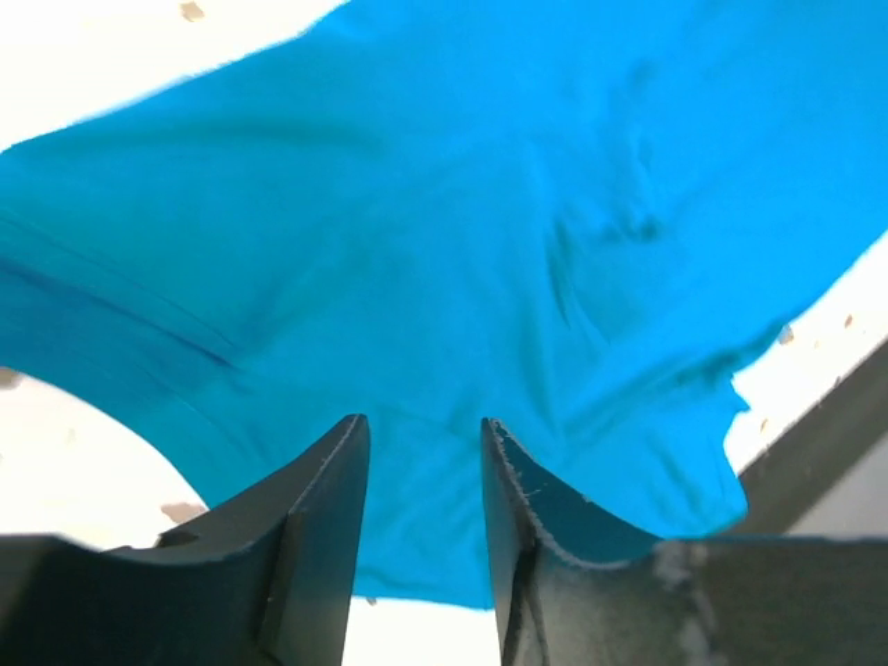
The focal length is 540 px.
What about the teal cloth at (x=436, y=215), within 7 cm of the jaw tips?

No

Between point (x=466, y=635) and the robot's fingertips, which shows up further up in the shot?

The robot's fingertips

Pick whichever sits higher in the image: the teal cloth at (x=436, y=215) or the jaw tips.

The teal cloth at (x=436, y=215)

